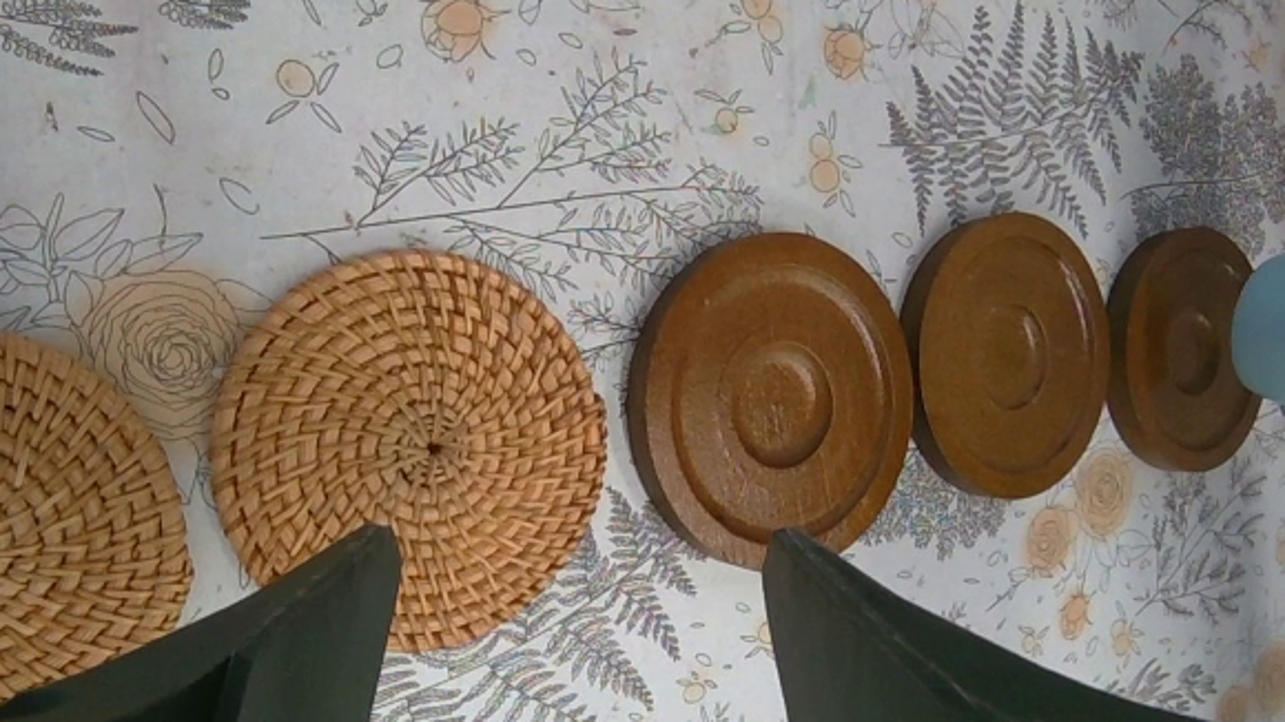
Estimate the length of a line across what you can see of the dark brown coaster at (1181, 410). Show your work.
True size ≈ 10.5 cm
Edge pixels: (1185, 231), (1185, 470)
Size in the image = 470 - 231 = 239 px
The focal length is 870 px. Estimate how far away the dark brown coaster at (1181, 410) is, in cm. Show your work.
Depth = focal length * true size / size in the image = 870 * 10.5 / 239 = 38.2 cm
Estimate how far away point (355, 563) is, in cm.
12.5
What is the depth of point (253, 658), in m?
0.089
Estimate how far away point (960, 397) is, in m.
0.316
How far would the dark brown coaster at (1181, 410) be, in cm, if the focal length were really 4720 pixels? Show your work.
Depth = focal length * true size / size in the image = 4720 * 10.5 / 239 = 207.4 cm
